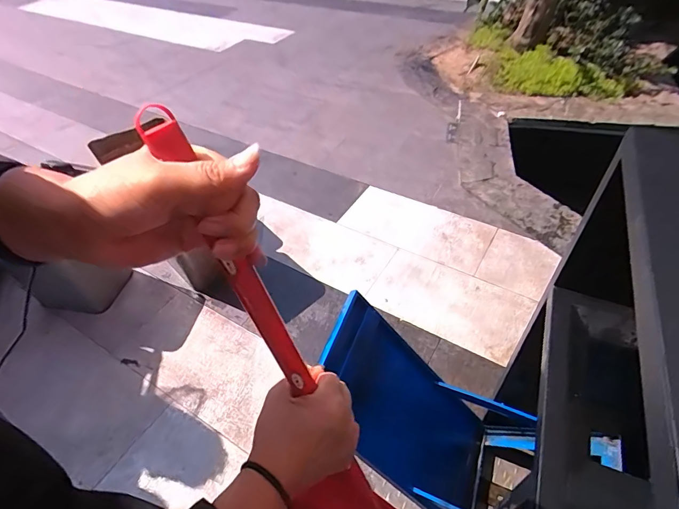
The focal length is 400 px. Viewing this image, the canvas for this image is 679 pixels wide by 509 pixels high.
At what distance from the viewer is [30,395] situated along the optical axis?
3.675ft

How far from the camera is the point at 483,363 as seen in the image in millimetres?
1223

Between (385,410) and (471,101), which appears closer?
(385,410)

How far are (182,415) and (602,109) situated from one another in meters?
2.444

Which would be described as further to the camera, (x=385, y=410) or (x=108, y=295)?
(x=108, y=295)

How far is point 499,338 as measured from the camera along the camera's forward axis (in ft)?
4.212

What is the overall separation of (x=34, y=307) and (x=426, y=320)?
135.3cm

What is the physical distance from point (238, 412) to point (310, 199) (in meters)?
0.987

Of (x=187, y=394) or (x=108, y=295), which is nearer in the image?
(x=187, y=394)

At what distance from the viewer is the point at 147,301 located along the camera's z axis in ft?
4.704

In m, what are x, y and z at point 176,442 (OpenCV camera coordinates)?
(-0.448, 0.515, 1.091)

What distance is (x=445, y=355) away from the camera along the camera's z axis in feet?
4.097

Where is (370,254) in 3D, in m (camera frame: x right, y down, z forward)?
(0.116, -0.001, 1.497)

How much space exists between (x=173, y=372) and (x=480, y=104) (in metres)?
2.167

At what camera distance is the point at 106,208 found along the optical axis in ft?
0.756

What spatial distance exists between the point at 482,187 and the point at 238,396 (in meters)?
1.337

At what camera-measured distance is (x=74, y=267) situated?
1257 millimetres

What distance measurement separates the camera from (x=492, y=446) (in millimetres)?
1021

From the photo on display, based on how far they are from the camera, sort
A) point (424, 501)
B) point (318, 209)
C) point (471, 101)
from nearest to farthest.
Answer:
point (424, 501)
point (318, 209)
point (471, 101)

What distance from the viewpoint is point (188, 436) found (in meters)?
1.099

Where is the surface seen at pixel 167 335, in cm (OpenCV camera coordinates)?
(-57.0, 27.0, 132.0)

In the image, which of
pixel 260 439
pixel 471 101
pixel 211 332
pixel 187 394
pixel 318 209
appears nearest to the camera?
pixel 260 439

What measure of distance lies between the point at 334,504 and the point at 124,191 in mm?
621
